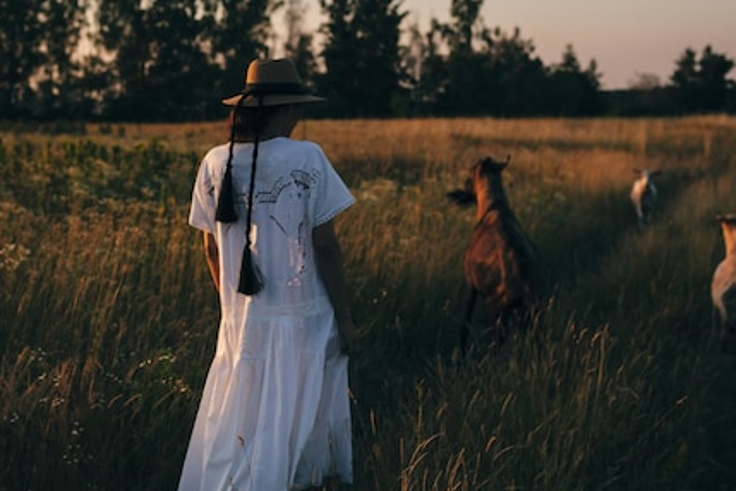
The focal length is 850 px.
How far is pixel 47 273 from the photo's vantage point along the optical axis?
5.82m

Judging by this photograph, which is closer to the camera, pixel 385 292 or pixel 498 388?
pixel 498 388

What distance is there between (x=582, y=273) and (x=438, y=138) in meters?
13.8

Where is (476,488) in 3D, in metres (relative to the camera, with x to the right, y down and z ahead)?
(0.42, 0.93, 3.21)

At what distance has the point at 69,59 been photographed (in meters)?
72.6

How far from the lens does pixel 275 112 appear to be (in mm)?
3235

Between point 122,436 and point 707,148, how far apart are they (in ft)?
74.5

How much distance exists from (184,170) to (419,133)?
12.7m

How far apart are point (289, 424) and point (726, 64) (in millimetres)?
73217

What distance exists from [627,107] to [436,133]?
42.6 metres

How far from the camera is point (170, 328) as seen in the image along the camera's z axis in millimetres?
5337

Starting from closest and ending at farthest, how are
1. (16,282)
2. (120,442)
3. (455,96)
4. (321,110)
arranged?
1. (120,442)
2. (16,282)
3. (321,110)
4. (455,96)

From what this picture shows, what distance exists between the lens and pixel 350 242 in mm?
7673

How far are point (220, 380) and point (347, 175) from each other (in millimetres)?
11672

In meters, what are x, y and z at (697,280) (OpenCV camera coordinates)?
(3.29, 0.35, 8.24)

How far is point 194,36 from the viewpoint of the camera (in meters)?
67.3

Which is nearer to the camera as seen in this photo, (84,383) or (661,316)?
(84,383)

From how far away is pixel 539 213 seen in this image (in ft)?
35.6

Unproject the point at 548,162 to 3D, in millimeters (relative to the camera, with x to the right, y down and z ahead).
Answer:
(3824, -1767, 17775)

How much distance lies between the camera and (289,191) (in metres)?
3.16

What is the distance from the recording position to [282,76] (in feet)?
10.6

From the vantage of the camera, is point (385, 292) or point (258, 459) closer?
point (258, 459)

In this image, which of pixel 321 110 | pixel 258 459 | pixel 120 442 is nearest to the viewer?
pixel 258 459
